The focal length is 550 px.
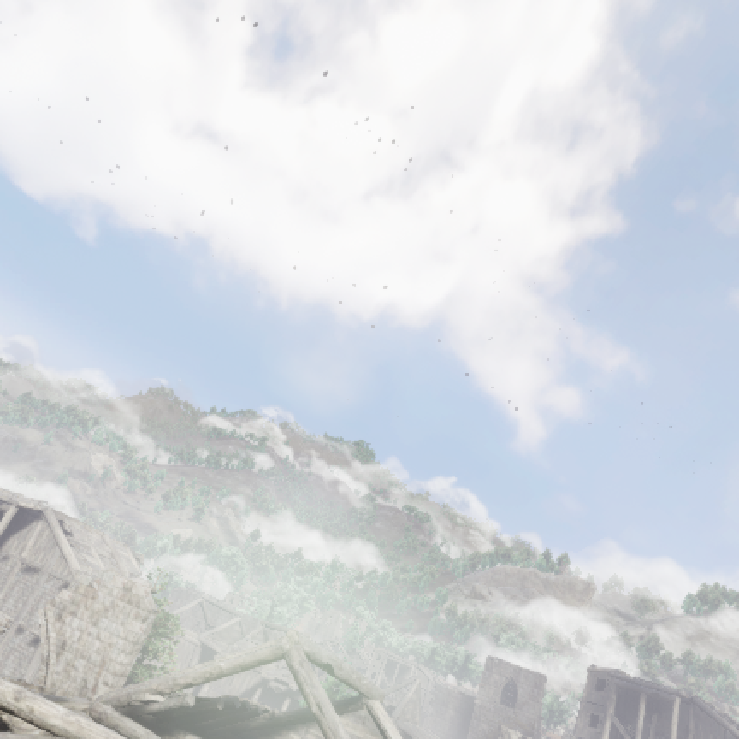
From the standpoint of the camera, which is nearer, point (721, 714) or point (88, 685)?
point (88, 685)

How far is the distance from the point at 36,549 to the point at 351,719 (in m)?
23.6

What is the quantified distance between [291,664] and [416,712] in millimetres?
35052

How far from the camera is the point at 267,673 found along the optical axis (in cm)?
3540

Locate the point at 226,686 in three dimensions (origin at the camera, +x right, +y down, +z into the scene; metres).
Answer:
(-10.85, 24.06, 37.62)

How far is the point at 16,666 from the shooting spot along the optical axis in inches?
962

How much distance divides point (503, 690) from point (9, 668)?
175 feet

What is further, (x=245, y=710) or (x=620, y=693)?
(x=620, y=693)

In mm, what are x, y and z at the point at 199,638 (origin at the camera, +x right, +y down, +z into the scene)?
(-13766, 21797, 40318)

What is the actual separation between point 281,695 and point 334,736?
31934 mm

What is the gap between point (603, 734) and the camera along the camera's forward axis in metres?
41.3

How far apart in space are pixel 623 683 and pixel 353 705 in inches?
1512

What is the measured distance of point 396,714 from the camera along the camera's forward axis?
34.4m

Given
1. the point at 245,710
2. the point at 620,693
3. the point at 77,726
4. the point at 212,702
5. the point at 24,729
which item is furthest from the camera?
the point at 620,693

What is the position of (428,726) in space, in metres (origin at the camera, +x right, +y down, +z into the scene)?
(6.11, 38.54, 55.27)

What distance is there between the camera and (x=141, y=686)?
37.9 feet

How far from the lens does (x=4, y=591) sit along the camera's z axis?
89.9 ft

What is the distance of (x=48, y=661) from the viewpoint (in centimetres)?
1355

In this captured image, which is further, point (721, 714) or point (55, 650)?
point (721, 714)

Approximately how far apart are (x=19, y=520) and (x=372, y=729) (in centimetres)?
2688

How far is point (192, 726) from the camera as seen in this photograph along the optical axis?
14.2 meters

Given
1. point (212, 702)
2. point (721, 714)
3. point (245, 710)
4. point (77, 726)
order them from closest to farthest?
point (77, 726)
point (212, 702)
point (245, 710)
point (721, 714)

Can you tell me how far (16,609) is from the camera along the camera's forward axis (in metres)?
26.5
